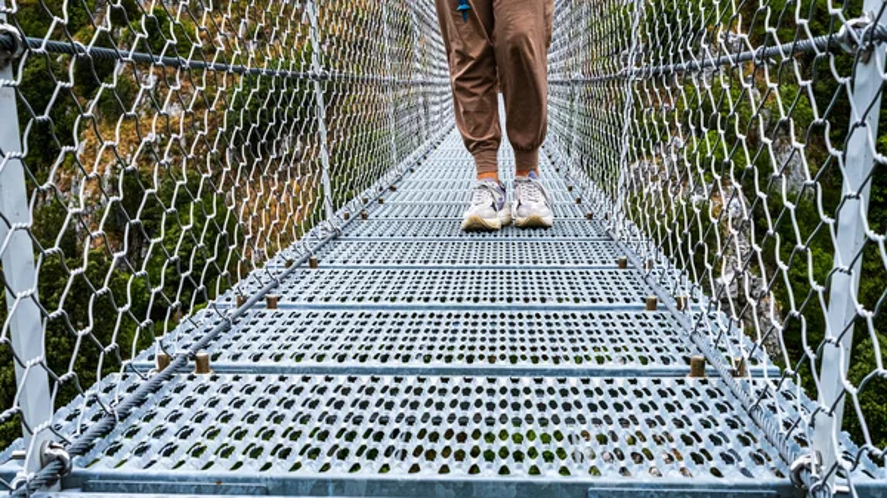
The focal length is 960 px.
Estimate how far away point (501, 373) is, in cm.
161.4
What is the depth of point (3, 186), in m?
1.336
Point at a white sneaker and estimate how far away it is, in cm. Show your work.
Location: (531, 203)
Endpoints: (524, 176), (538, 226)
Apparent size = √((538 − 524)² + (226 − 176)²) = 52 px
Physical size ≈ 13.4 cm
Depth = focal length × physical size ÷ apparent size = 960 × 13.4 ÷ 52 = 247.4 cm
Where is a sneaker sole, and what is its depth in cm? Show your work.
Location: (487, 223)
Endpoints: (461, 226), (510, 219)
Apparent size = √((510 − 461)² + (226 − 219)²) = 49 px
Physical size ≈ 12.6 cm
Depth = focal length × physical size ÷ apparent size = 960 × 12.6 ÷ 49 = 246.9 cm
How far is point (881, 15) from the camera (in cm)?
123.6
